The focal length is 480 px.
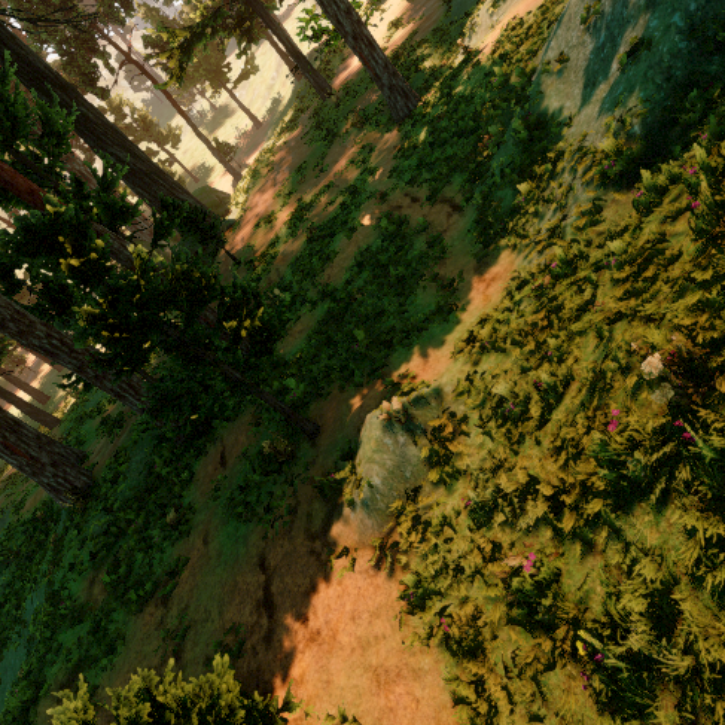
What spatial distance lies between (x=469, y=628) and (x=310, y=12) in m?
21.4

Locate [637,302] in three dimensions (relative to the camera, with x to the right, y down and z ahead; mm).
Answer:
(2976, -653, 4993)

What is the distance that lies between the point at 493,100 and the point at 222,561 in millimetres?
12907

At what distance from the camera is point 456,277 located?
9.99 m

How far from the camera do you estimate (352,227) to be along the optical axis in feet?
50.8

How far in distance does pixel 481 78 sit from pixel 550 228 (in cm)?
827

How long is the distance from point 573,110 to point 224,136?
58.1 m

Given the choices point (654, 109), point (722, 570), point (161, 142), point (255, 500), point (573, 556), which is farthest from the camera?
point (161, 142)

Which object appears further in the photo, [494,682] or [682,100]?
[682,100]

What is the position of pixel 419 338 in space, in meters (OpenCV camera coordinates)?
(1.16, -0.51, 9.58)

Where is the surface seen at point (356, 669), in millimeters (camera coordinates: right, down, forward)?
(-65, 4185, 6770)

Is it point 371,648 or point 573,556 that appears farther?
point 371,648

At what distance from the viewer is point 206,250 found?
24.1 meters

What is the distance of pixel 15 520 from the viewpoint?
64.6 feet

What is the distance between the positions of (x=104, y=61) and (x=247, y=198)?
22.8m

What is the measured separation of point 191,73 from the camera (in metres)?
44.4

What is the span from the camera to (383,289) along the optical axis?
11621 mm

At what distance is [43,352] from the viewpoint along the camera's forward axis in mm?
11116

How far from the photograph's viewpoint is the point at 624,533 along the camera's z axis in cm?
428

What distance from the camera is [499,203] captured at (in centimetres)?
995

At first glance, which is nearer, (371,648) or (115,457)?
(371,648)

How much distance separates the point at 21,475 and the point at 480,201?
28.1 meters

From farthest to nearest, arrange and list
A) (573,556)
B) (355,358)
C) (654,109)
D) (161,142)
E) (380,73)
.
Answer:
(161,142), (380,73), (355,358), (654,109), (573,556)
